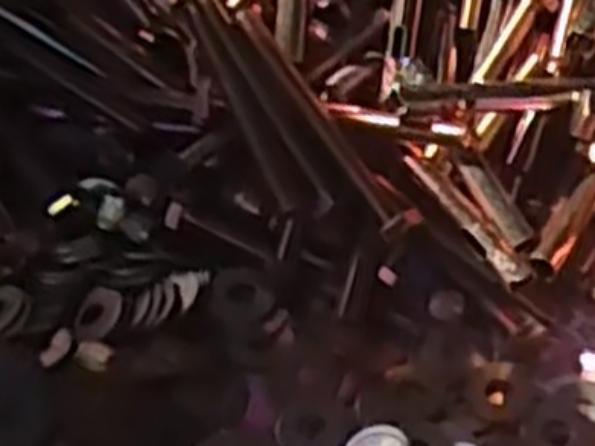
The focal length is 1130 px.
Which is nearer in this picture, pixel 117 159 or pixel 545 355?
pixel 545 355

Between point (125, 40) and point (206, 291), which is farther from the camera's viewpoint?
point (125, 40)

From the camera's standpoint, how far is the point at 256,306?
41.1 centimetres

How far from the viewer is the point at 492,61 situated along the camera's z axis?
43.9 cm

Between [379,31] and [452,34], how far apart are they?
0.03m

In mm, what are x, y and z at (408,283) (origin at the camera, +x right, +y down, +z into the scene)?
(42, 23, 425)

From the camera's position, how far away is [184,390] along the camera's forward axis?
390 millimetres

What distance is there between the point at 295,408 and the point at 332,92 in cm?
12.3

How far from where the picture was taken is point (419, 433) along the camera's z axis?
372mm

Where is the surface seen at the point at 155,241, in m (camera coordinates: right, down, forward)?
(-0.052, 0.007, 0.427)

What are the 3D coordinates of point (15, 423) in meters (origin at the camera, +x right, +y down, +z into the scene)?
(-0.093, 0.067, 0.381)

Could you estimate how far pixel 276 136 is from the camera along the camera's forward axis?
0.42 m

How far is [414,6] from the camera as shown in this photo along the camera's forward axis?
0.44m

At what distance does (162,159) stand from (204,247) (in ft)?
0.14

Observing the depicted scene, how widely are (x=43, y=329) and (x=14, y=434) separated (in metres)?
0.04

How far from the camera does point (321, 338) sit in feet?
1.33

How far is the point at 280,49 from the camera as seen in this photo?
425 millimetres

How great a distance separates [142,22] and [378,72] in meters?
0.10

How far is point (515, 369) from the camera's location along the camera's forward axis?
1.294 feet

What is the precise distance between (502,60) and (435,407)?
0.14 meters
